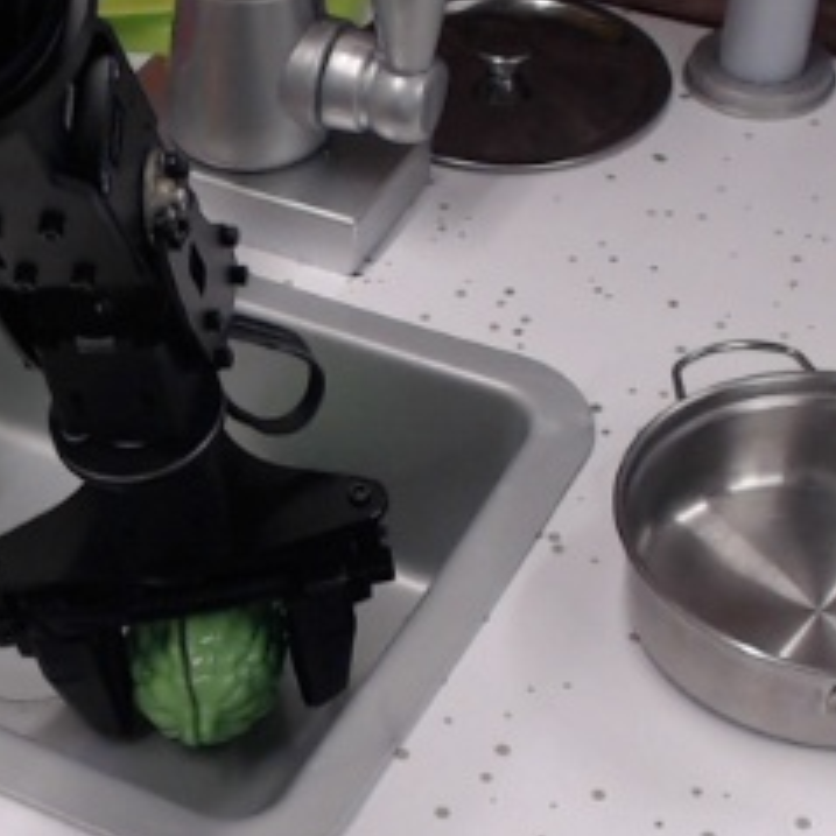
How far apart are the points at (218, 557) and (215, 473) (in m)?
0.027
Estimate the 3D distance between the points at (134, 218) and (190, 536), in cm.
11.1
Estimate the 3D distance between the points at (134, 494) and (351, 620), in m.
0.071
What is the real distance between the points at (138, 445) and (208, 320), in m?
0.038
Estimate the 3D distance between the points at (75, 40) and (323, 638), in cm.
21.4
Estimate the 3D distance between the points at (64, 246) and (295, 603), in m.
0.140
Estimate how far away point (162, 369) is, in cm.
44.5
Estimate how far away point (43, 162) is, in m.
0.365
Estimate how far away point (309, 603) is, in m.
0.512
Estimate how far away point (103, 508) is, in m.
0.483
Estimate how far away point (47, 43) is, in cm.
33.5
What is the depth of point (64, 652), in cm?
52.0
